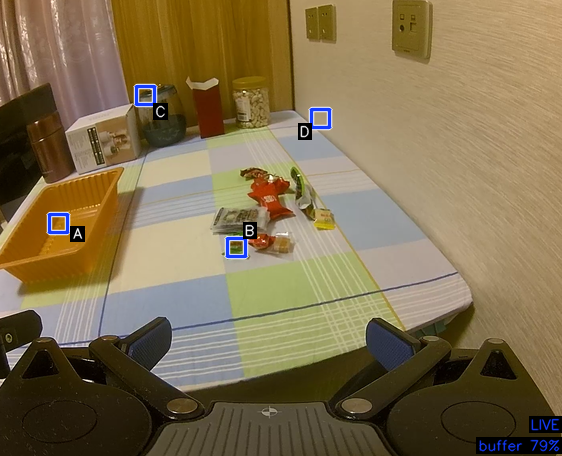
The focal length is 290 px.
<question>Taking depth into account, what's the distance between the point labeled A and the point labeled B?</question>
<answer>42.4 cm</answer>
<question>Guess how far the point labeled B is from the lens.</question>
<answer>39.5 cm</answer>
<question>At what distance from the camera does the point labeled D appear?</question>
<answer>73.7 cm</answer>
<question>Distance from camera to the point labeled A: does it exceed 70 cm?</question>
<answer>nope</answer>
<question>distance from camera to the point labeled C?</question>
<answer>67.2 cm</answer>
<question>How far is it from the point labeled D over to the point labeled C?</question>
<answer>46.3 cm</answer>
